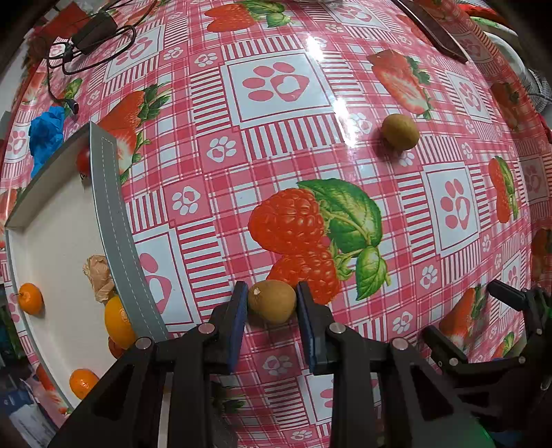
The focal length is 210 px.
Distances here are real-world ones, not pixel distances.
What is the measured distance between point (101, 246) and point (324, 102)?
0.197 meters

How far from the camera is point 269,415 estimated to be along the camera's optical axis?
0.128 m

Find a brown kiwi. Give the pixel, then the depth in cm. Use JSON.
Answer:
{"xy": [272, 302], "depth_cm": 10.2}

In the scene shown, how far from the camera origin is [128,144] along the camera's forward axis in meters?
0.127

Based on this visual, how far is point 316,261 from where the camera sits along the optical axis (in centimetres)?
12.8

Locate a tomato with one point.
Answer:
(82, 160)

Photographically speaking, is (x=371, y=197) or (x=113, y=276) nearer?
(x=113, y=276)

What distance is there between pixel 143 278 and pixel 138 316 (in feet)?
0.096

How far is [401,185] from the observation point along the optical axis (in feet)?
0.420

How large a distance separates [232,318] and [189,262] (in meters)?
0.060

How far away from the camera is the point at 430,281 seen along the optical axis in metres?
0.128

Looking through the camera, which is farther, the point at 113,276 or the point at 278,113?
the point at 278,113

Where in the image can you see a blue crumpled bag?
[47, 134]

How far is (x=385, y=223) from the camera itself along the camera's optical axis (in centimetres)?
12.8

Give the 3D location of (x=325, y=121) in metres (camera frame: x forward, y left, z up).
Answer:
(0.128, -0.037, 0.078)

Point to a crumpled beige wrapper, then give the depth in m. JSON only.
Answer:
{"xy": [100, 277], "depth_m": 0.102}

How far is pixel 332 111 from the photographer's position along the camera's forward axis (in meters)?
0.128

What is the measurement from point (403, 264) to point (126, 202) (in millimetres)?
203

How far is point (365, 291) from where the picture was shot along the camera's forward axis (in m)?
0.128

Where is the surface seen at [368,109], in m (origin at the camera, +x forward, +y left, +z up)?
(0.128, -0.073, 0.094)
